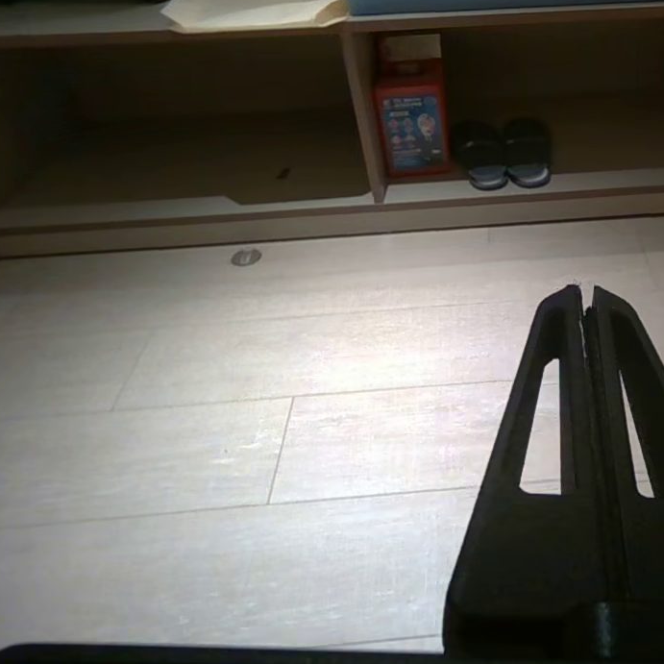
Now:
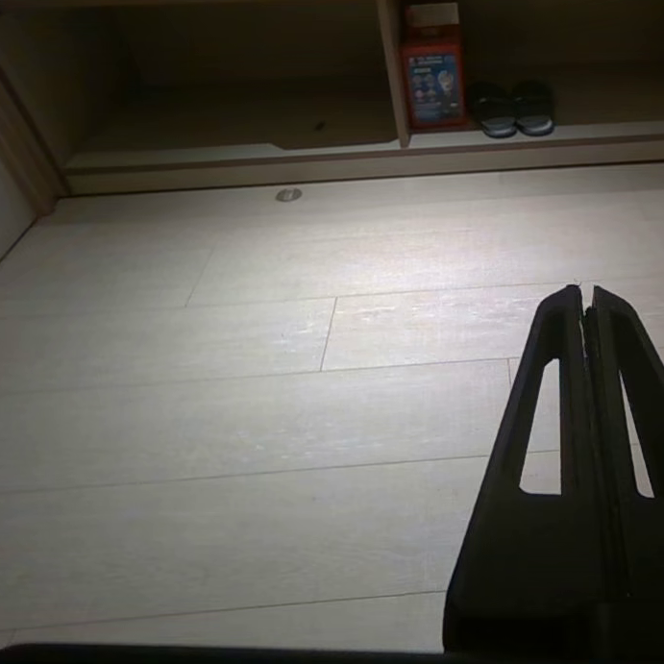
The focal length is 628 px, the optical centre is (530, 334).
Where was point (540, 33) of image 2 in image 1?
[534, 62]
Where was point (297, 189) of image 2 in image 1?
[256, 250]
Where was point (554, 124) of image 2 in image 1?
[551, 173]
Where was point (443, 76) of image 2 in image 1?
[423, 120]
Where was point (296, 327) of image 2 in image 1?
[243, 439]
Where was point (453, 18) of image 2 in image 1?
[434, 51]
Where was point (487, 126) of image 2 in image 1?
[474, 176]
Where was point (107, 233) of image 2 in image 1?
[30, 308]
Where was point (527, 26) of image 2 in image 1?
[519, 55]
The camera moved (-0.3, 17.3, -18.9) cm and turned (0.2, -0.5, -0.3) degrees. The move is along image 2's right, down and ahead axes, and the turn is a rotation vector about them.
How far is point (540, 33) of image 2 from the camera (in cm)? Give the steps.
In image 1: (534, 62)
Lens distortion: small
Corrected for the turn = (534, 62) rotated by (-0.2, 0.5, 0.3) degrees = (541, 65)
Shift in y = 65 - 33 = 32 px
Pixels from centre = 65 - 334 = -269 px
Depth = (focal length × move down - pixels from centre × move ahead) / shift = (628 × 17.3 - (-269) × (-18.9)) / 32 = (10864.4 - 5084.1) / 32 = 5780.3 / 32 = 180.6 cm
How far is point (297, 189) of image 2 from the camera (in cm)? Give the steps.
In image 1: (256, 250)
Lens distortion: small
Corrected for the turn = (256, 250) rotated by (-0.2, 0.5, 0.3) degrees = (263, 251)
Shift in y = 251 - 189 = 62 px
Pixels from centre = 251 - 334 = -83 px
Depth = (focal length × move down - pixels from centre × move ahead) / shift = (628 × 17.3 - (-83) × (-18.9)) / 62 = (10864.4 - 1568.7) / 62 = 9295.7 / 62 = 149.9 cm
